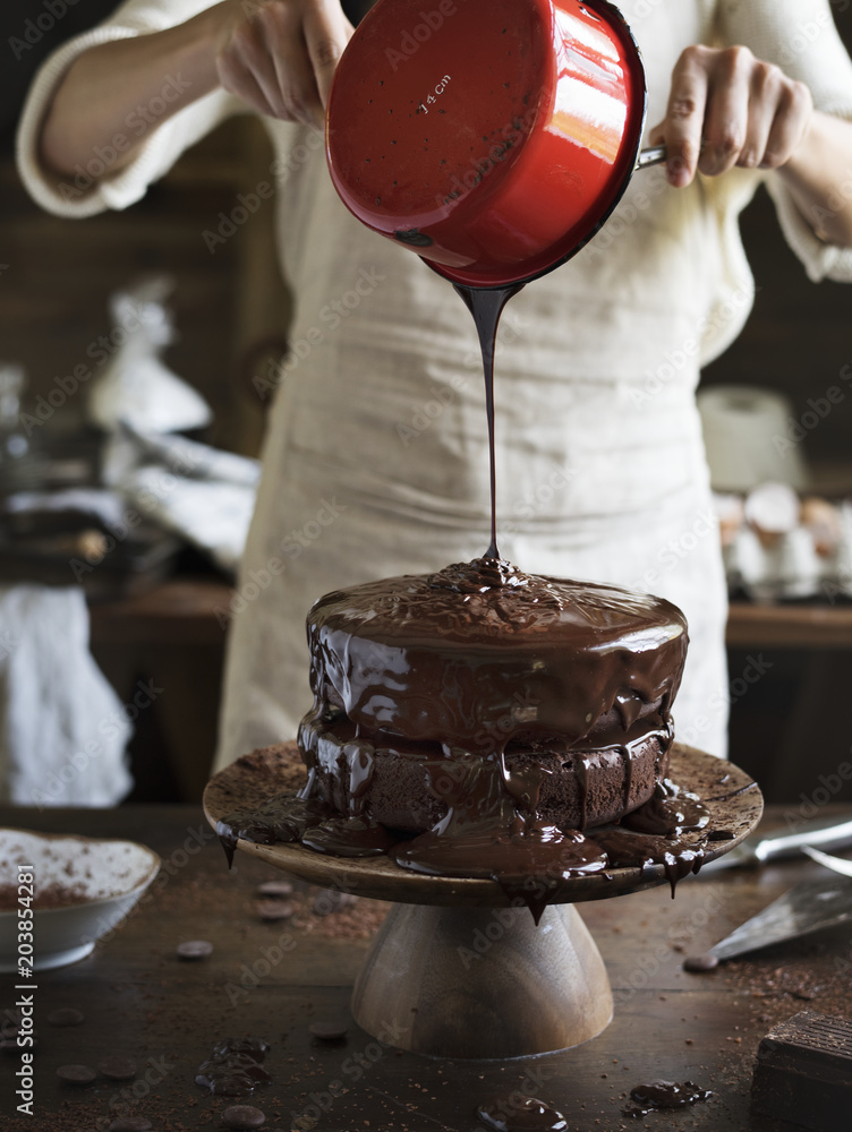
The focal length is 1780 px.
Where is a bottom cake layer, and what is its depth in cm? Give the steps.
Location: (473, 777)
Endpoints: (309, 770), (663, 777)
Apparent span = √((663 − 309)² + (777 − 770)²) = 354 px
Physical span ≈ 18.8 cm
Depth = focal length × physical span ÷ apparent span = 1780 × 18.8 ÷ 354 = 94.5 cm
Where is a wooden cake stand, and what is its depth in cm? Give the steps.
Location: (476, 929)
Endpoints: (213, 825), (725, 852)
Apparent span = √((725 − 213)² + (852 − 825)²) = 513 px
Physical span ≈ 27.7 cm
Depth = focal length × physical span ÷ apparent span = 1780 × 27.7 ÷ 513 = 96.1 cm
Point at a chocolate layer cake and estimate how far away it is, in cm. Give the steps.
Location: (488, 699)
Endpoints: (308, 712), (675, 692)
Apparent span = √((675 − 308)² + (712 − 692)²) = 368 px
Physical span ≈ 19.5 cm
Depth = focal length × physical span ÷ apparent span = 1780 × 19.5 ÷ 368 = 94.3 cm
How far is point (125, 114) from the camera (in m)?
1.271
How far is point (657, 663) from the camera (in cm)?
96.7
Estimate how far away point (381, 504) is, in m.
1.316
